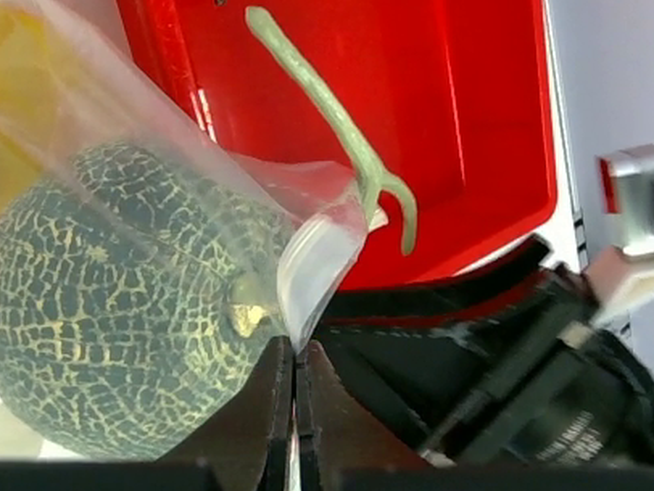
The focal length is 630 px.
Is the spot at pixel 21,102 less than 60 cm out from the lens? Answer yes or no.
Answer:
Yes
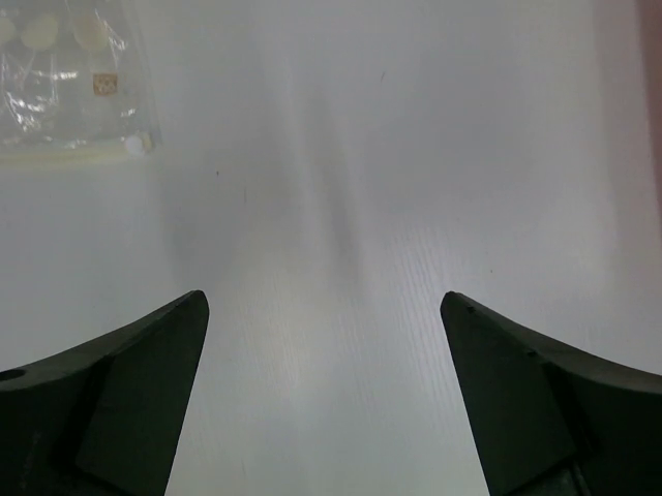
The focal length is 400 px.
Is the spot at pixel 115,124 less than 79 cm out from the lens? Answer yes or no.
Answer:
Yes
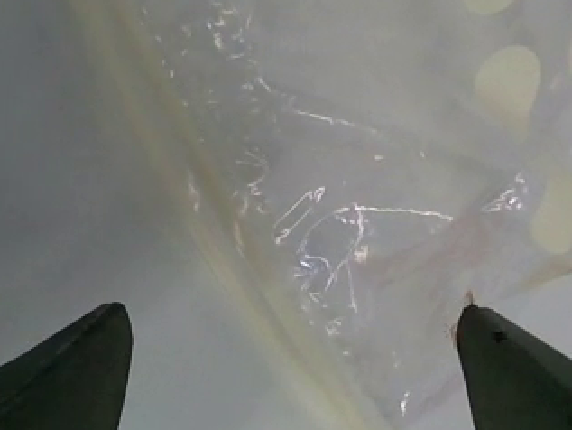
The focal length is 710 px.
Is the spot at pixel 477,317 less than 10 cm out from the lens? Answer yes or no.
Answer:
No
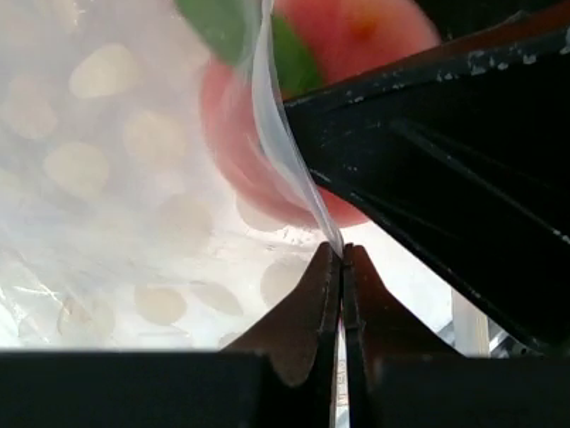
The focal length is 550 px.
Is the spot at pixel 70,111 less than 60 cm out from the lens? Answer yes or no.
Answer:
Yes
